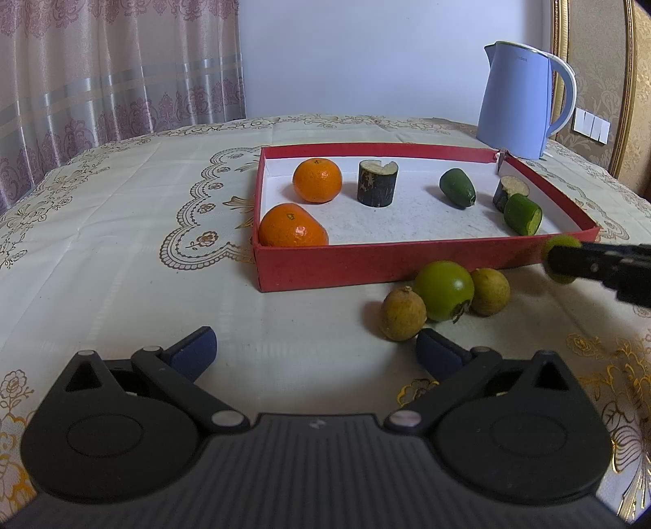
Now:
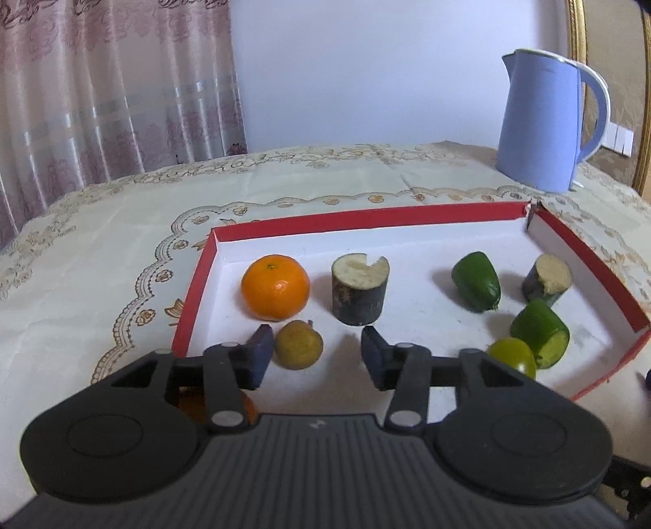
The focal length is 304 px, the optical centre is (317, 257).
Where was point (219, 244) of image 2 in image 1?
[266, 160]
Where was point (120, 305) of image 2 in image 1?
[178, 205]
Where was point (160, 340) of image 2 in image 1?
[224, 219]
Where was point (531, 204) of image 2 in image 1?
[500, 152]
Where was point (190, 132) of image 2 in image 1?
[196, 105]
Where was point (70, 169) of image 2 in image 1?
[87, 130]
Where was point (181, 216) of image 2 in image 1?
[217, 154]
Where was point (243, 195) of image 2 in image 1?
[269, 141]
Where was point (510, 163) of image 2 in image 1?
[488, 134]
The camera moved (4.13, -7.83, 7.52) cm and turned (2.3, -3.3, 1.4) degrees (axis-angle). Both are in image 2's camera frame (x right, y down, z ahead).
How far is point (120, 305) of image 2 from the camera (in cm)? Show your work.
Match in image 1: (178, 205)
Lens distortion: too large to triangulate
Estimated depth ~ 21.2 cm
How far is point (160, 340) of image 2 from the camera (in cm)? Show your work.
Match in image 1: (224, 219)
Lens distortion: too large to triangulate
Estimated depth ~ 18.4 cm
